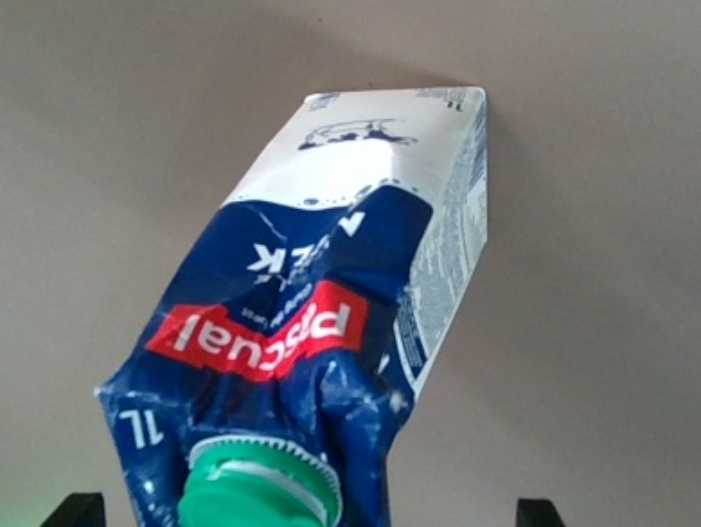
Pixel (x=290, y=231) and pixel (x=261, y=477): which one is nearer to the camera? Answer in JSON.
Answer:
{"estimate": "pixel (x=261, y=477)"}
Checking: how far is the milk seen at (x=326, y=315) from my camera right now? Give it in millimeters. Answer in JSON.
Answer:
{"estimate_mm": 140}
How far off is pixel (x=532, y=290) from whoever took this picture? Give it in millimeters. Answer in JSON.
Answer:
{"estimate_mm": 312}
Quick one: how much further out is pixel (x=502, y=240) than pixel (x=320, y=340)? Give it in millimeters. Answer in JSON.
Answer:
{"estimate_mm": 168}
If I'm looking through this camera, how far away is pixel (x=108, y=130)? Give it in millimeters. Answer in JSON.
Answer:
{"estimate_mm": 318}
Please give distance of the milk seen at (x=326, y=315) from pixel (x=65, y=396). Give it in millimeters. Answer in JSON.
Answer:
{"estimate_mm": 341}
Along the viewing direction, how far away is pixel (x=65, y=396)? Give it in millimeters. Answer in JSON.
Answer:
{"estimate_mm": 427}
What is the distance between pixel (x=320, y=340) and pixel (x=502, y=240), measured point to point? Give it in millimeters. Answer in JSON.
Answer:
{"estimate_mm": 184}
